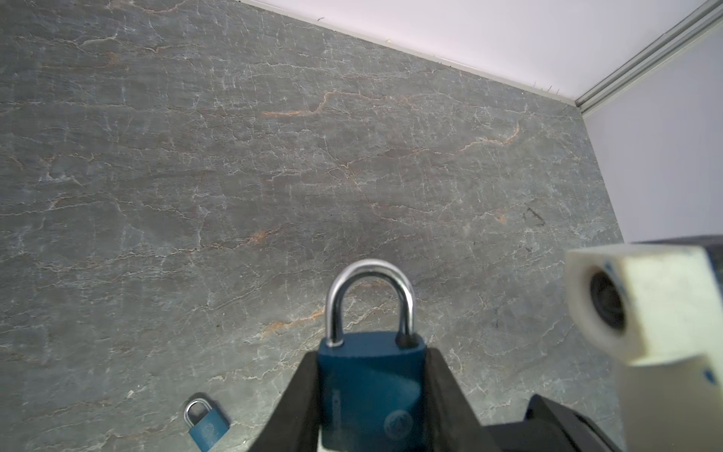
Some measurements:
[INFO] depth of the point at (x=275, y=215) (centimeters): 32.1
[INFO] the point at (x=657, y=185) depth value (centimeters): 49.6
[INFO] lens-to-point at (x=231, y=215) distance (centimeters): 30.6
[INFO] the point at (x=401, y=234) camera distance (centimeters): 36.7
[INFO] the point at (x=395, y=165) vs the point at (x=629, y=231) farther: point at (x=629, y=231)
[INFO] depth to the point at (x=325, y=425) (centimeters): 8.1
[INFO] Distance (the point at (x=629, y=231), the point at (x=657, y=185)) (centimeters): 9.4
